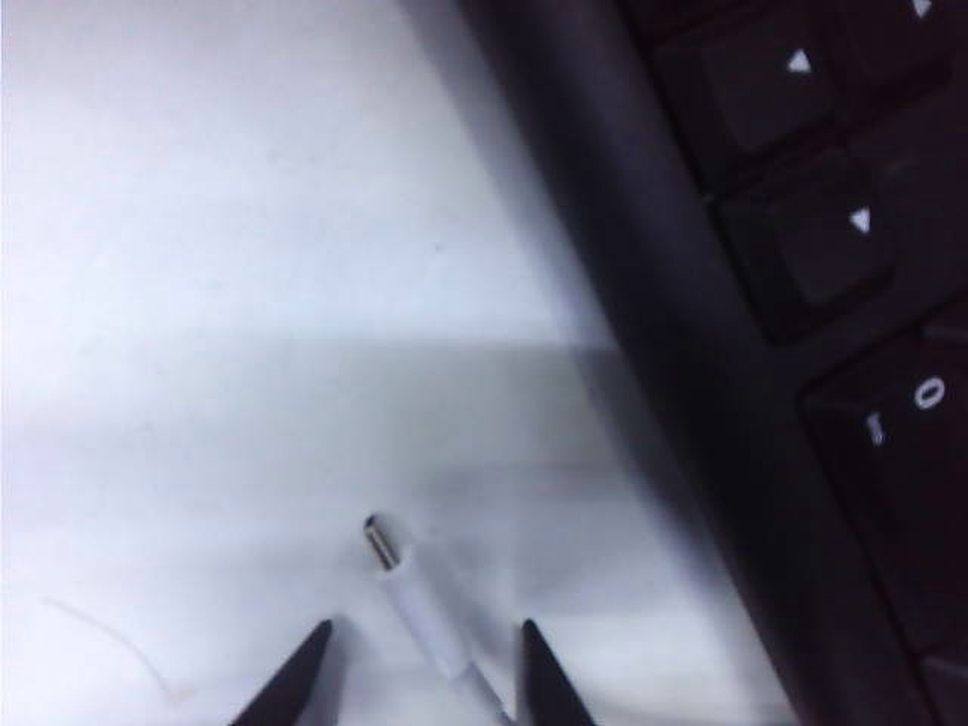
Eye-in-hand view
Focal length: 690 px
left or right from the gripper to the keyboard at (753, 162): right
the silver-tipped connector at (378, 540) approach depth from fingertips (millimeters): 10
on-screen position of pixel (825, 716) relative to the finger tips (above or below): below
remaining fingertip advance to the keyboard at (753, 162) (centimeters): 2.2
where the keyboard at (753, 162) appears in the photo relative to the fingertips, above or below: above
